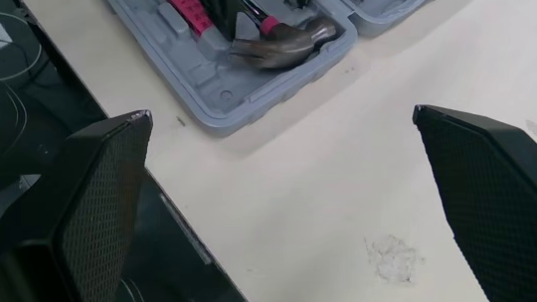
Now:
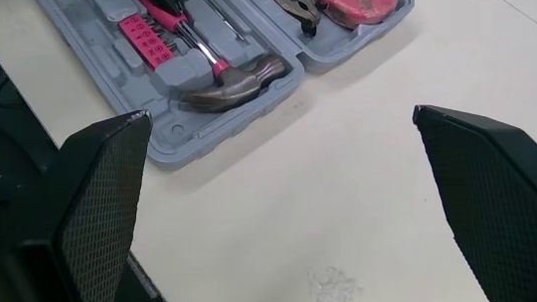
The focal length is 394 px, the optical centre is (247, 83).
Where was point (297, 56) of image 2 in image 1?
[349, 17]
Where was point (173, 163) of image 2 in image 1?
[224, 128]
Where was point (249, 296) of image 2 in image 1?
[306, 263]
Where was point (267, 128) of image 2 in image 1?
[318, 93]
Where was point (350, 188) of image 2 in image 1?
[409, 154]
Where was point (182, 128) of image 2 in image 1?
[230, 94]
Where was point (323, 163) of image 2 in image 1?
[379, 129]
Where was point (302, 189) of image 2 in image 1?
[358, 155]
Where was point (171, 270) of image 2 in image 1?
[225, 235]
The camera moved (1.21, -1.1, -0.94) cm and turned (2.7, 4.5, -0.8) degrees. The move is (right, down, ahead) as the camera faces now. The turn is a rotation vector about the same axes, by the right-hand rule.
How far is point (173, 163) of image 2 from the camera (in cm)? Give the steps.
Same point in image 1: (224, 128)
Lens distortion: small
With the camera's turn undone = (224, 128) rotated by (-2.7, -4.5, 0.8) degrees = (192, 147)
Disparity in x = 192 − 173 = 19 px
Pixels from centre = 192 − 247 = -55 px
Depth = (focal length × move right − pixels from centre × move ahead) ÷ disparity = (394 × 1.21 − (-55) × (-0.94)) ÷ 19 = (476.74 − 51.7) ÷ 19 = 425.04 ÷ 19 = 22.4 cm
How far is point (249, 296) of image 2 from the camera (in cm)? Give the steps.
Same point in image 1: (306, 263)
Lens distortion: small
With the camera's turn undone = (306, 263) rotated by (-2.7, -4.5, 0.8) degrees = (273, 285)
Disparity in x = 273 − 249 = 24 px
Pixels from centre = 273 − 247 = 26 px
Depth = (focal length × move right − pixels from centre × move ahead) ÷ disparity = (394 × 1.21 − 26 × (-0.94)) ÷ 24 = (476.74 − (-24.44)) ÷ 24 = 501.18 ÷ 24 = 20.9 cm
